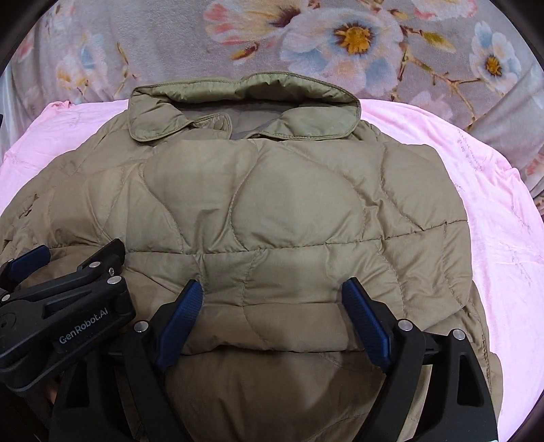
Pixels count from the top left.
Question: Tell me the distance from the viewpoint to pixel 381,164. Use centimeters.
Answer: Around 15.1 centimeters.

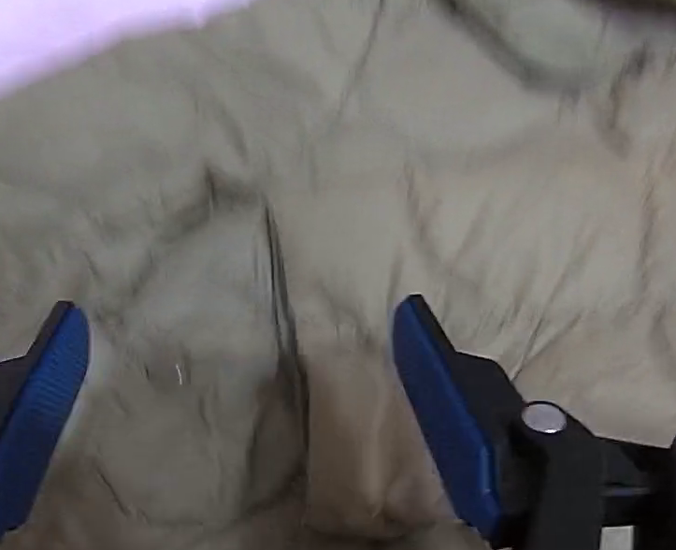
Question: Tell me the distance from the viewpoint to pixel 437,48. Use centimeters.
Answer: Around 25.6 centimeters.

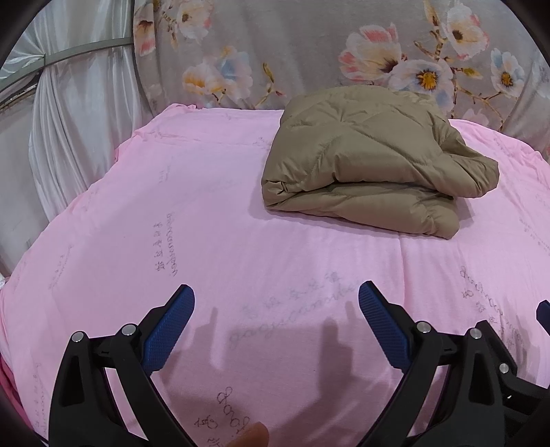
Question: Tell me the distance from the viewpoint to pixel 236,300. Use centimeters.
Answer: Around 15.2 centimeters.

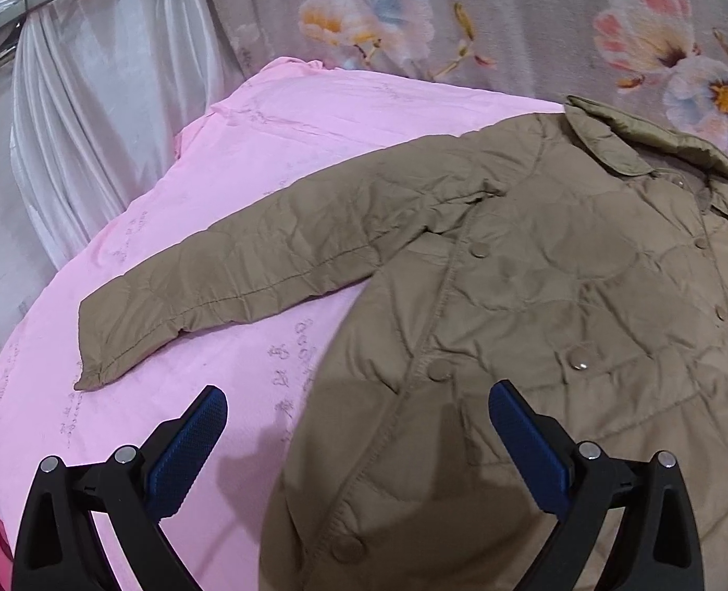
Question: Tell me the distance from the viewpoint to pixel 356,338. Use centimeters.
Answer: Around 16.3 centimeters.

